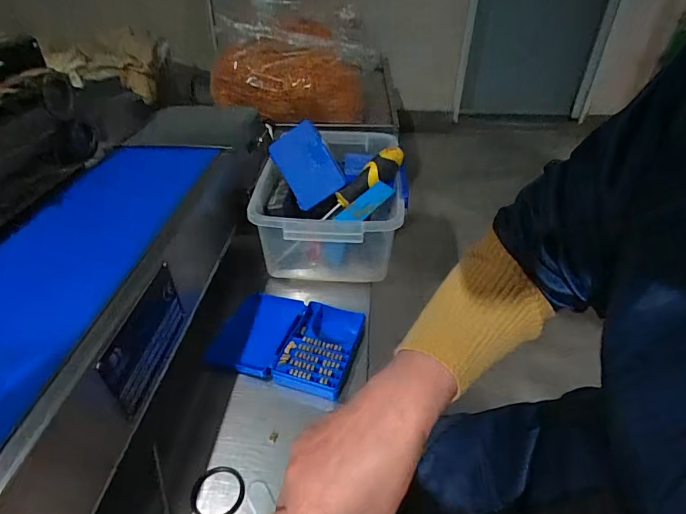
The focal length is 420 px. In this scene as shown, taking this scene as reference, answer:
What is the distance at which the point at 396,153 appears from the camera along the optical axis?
0.53m

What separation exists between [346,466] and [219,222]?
0.34 meters

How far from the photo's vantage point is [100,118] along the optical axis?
4.665 feet

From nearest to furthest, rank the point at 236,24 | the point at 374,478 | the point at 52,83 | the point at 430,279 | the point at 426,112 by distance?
1. the point at 374,478
2. the point at 52,83
3. the point at 236,24
4. the point at 430,279
5. the point at 426,112

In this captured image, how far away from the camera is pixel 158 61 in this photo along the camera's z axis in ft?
5.22

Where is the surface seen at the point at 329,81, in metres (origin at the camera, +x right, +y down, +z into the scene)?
(-0.039, -0.501, 1.198)

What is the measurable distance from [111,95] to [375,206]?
4.184 ft

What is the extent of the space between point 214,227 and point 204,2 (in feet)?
4.92

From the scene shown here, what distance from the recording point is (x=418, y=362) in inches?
11.33

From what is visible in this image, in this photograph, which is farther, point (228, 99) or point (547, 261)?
point (228, 99)

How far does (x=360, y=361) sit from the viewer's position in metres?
0.44

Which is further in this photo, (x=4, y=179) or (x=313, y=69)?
(x=313, y=69)

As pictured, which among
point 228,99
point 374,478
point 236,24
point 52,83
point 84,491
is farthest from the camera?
point 228,99

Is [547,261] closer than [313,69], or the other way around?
[547,261]

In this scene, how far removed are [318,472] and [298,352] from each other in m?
0.17

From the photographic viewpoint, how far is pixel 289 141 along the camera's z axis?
543mm

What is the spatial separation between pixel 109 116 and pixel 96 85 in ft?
0.36

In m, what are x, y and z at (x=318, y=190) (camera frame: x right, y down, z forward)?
(-0.033, -0.090, 0.572)

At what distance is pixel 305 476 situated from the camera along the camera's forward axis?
0.850ft

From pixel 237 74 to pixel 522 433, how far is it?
3.572 ft

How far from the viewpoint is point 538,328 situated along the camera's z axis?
34.6 centimetres

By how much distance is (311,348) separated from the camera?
1.397ft

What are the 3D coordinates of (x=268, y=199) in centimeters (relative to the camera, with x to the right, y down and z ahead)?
(-9.3, -7.2, 52.2)
